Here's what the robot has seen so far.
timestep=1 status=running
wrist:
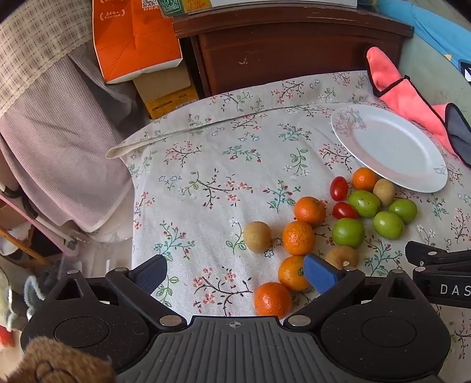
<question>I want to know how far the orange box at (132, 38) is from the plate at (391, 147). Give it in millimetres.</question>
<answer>491mm</answer>
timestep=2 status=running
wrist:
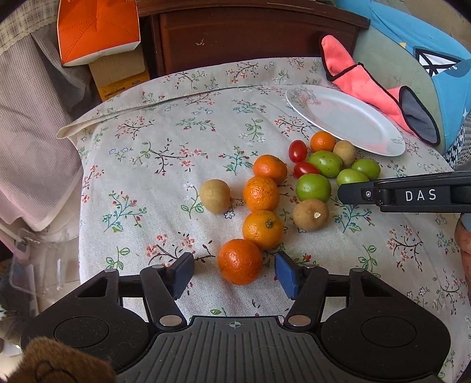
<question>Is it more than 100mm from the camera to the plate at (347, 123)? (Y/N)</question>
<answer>Y</answer>
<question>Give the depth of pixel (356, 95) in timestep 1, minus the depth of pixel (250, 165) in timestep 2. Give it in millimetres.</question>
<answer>110mm</answer>
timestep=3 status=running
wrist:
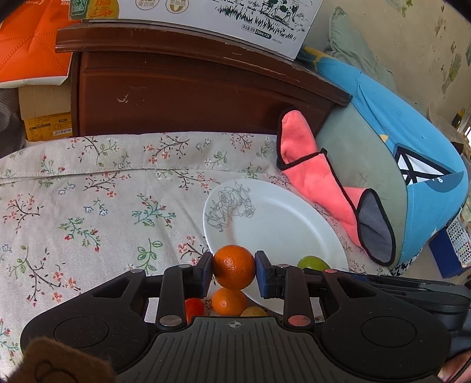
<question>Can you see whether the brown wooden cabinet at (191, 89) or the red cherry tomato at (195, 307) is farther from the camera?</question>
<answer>The brown wooden cabinet</answer>
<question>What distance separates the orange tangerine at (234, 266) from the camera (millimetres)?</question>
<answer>134mm</answer>
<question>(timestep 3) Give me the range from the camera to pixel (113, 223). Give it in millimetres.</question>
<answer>201mm</answer>
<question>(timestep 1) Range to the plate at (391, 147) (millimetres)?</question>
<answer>258mm</answer>
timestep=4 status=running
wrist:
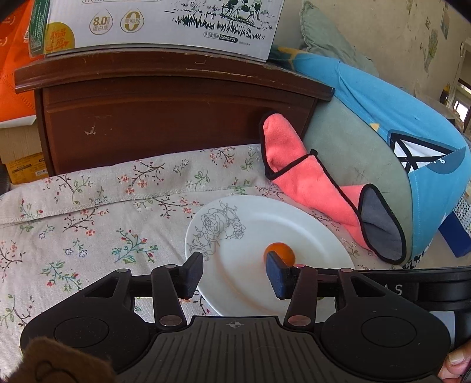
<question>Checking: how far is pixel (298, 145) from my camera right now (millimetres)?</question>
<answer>345mm</answer>
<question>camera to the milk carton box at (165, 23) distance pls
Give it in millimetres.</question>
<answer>203mm</answer>
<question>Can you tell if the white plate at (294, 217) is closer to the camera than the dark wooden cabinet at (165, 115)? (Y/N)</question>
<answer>N</answer>
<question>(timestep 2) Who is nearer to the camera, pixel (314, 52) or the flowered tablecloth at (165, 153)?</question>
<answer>The flowered tablecloth at (165, 153)</answer>
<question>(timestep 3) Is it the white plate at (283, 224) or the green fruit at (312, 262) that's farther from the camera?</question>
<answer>The white plate</answer>
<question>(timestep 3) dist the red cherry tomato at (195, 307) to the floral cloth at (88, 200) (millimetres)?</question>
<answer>165mm</answer>
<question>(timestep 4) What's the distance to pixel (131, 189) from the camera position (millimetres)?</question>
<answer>249mm</answer>
